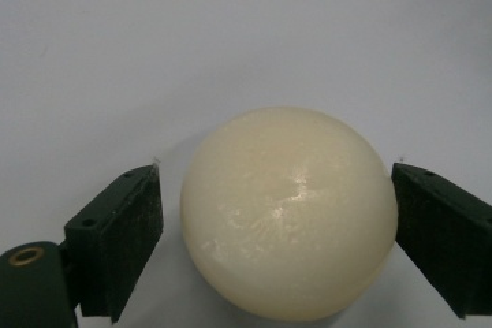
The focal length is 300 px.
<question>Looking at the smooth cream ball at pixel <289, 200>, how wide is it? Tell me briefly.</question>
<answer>In reality, the smooth cream ball at pixel <289, 200> is 0.062 metres wide.</answer>
